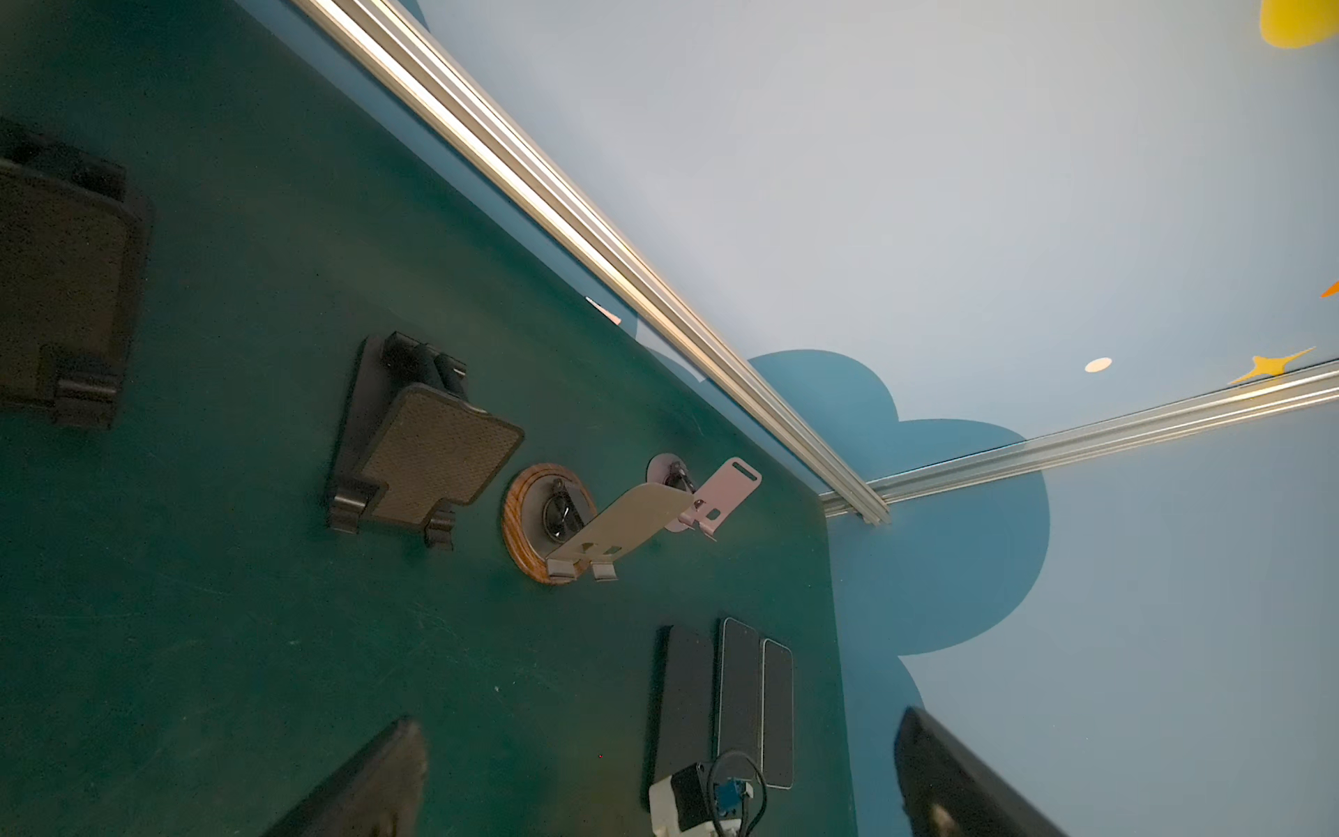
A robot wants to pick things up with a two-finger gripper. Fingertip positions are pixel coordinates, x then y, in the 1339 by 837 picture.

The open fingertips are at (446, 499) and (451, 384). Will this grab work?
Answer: Yes

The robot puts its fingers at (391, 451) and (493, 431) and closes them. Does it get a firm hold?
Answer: No

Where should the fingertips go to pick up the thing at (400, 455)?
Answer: [[479, 513], [491, 404]]

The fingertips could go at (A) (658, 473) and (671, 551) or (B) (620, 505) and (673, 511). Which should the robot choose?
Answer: A

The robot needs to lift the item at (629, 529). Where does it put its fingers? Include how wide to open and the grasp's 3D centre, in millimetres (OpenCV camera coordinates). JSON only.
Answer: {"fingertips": [[640, 464], [644, 552]], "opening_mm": 58, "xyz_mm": [-12, 28, 323]}

